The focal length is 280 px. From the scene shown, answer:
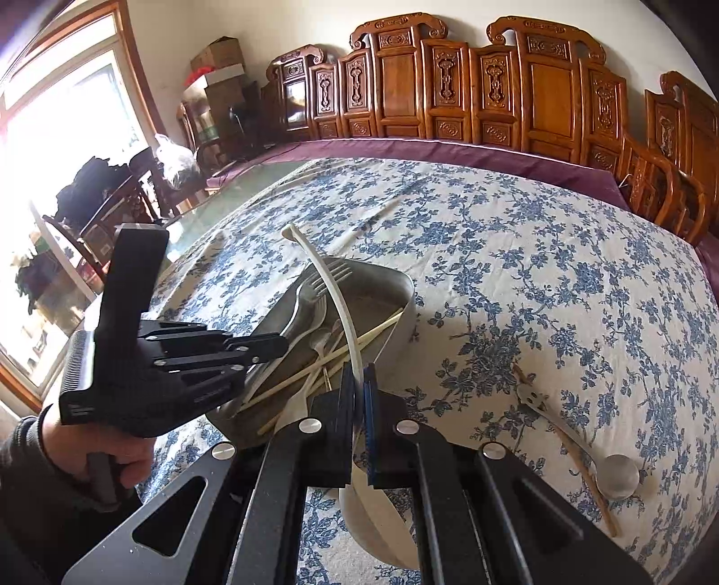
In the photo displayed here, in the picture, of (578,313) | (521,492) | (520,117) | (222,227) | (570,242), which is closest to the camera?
(521,492)

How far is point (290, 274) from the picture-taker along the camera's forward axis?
0.384 metres

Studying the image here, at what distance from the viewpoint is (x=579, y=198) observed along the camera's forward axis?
1.289 ft

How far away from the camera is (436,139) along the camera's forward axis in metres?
1.074

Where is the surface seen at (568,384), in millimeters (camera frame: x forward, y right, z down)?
(198, 199, 76)

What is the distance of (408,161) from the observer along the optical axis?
0.596 meters

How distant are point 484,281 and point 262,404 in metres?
0.279

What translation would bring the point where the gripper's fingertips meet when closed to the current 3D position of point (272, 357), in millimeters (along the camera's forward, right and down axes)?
(83, -69, 6)

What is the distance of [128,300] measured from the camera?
0.096m

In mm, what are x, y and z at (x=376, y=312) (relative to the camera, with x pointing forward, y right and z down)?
(301, 20, 9)

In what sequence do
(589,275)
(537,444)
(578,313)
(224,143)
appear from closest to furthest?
1. (537,444)
2. (578,313)
3. (589,275)
4. (224,143)

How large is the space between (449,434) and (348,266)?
0.194m

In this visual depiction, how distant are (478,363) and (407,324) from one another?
0.079 metres

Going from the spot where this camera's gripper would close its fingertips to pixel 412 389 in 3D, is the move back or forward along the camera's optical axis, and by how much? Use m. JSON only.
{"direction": "forward", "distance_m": 0.108}

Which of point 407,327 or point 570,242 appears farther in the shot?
point 570,242

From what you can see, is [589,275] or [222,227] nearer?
[589,275]

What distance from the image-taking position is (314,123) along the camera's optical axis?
1.386 meters

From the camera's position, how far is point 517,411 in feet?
0.650

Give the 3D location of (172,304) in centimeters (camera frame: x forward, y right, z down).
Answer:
(39.5, -31.4, 0.1)

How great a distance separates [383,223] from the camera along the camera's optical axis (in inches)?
16.72

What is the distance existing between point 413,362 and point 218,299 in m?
0.300

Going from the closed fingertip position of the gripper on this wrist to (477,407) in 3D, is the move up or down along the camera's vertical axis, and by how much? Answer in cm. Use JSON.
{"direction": "down", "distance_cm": 5.3}

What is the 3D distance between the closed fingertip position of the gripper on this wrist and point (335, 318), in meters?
0.174

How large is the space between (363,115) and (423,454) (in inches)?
59.78

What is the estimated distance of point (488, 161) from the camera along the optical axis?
80.8cm

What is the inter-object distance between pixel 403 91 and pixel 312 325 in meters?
1.278

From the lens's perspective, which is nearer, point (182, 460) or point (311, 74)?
point (182, 460)
